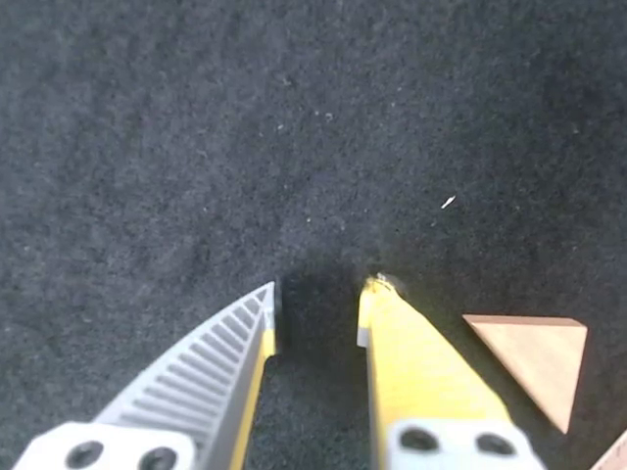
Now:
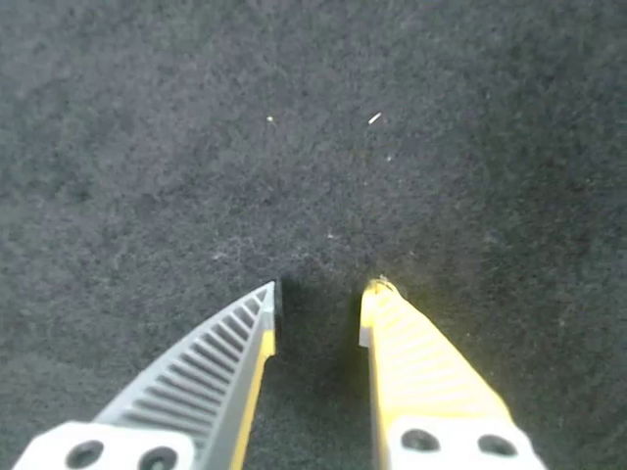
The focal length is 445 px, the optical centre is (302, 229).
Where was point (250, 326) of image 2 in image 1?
moved
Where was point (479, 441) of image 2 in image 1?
on the gripper
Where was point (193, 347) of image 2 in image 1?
on the gripper
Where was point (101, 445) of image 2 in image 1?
on the gripper
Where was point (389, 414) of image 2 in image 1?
on the gripper
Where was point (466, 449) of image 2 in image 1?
on the gripper
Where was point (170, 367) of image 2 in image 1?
on the gripper
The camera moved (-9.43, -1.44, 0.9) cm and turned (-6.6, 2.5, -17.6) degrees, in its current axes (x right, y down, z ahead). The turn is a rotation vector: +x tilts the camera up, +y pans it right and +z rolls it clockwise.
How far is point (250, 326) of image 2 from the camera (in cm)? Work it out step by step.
Match in image 1: it moved, so can't triangulate
Estimated depth ≈ 10.1 cm
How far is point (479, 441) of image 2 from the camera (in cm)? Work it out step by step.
Match in image 1: it moves with the camera, so can't triangulate
Estimated depth ≈ 7.1 cm
